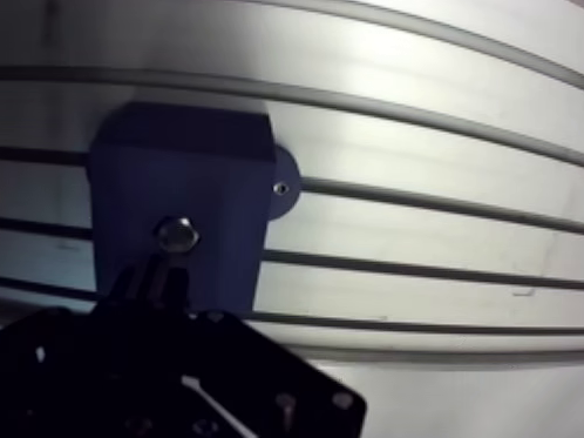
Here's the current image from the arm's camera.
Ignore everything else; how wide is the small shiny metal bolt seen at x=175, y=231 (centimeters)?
1.8 centimeters
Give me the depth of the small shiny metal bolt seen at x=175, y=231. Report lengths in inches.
7.3 inches
